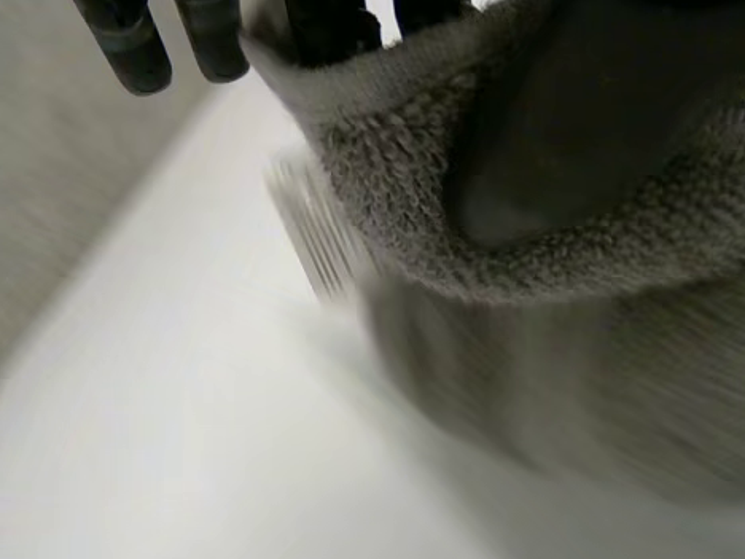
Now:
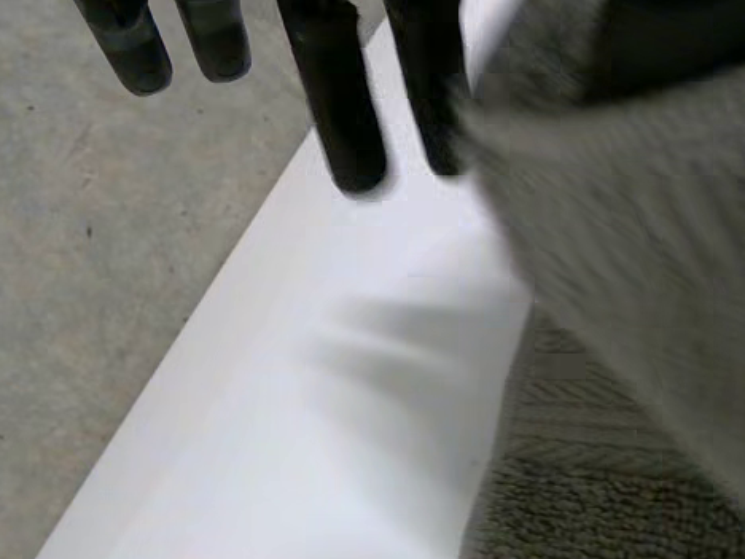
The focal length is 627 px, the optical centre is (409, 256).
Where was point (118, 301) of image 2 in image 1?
[85, 174]
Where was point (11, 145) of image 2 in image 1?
[1, 41]
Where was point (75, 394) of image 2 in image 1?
[49, 242]
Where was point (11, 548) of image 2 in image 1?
[0, 348]
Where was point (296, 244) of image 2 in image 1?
[227, 152]
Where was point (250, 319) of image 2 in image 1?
[188, 205]
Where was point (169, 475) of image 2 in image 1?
[123, 308]
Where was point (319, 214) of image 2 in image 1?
[246, 131]
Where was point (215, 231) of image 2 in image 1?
[166, 125]
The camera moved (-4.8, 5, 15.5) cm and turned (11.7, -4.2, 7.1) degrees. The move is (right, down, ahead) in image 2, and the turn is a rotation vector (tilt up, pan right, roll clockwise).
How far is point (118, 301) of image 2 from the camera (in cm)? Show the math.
Same point in image 1: (85, 174)
Lens distortion: small
With the camera's turn undone = (85, 174) rotated by (-11.7, 4.2, -7.1) degrees = (142, 339)
Disparity in y = 339 − 301 = 38 px
Pixels from centre = 339 − 256 = 83 px
Depth = (focal length × move down − pixels from centre × move ahead) / disparity = (627 × 5 − 83 × 15.5) / 38 = (3135 − 1286.5) / 38 = 1848.5 / 38 = 48.6 cm
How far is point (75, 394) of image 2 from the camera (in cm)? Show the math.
Same point in image 1: (49, 242)
Lens distortion: small
With the camera's turn undone = (49, 242) rotated by (-11.7, 4.2, -7.1) degrees = (109, 411)
Disparity in x = 109 − 75 = 34 px
Pixels from centre = 109 − 409 = -300 px
Depth = (focal length × move right − pixels from centre × move ahead) / disparity = (627 × (-4.8) − (-300) × 15.5) / 34 = (-3009.6 − (-4650)) / 34 = 1640.4 / 34 = 48.2 cm
